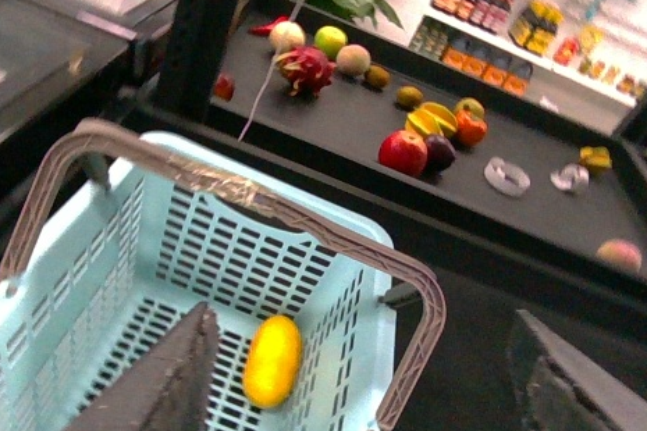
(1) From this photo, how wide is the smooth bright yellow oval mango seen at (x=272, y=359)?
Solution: 59 mm.
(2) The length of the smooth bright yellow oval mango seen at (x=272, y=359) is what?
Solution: 106 mm.
